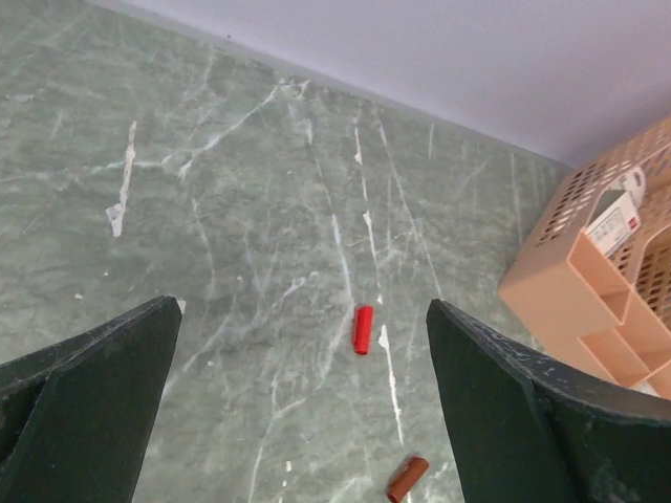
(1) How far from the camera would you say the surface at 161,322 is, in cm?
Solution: I'd estimate 13.2 cm.
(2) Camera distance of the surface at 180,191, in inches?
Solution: About 14.0 in from the camera.
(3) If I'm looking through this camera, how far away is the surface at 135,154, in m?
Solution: Depth: 0.348 m.
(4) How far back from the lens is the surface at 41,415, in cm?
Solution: Looks like 7.4 cm.
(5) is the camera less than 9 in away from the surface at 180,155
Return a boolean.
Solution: False
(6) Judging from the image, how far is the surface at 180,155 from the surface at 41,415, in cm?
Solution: I get 32.3 cm.
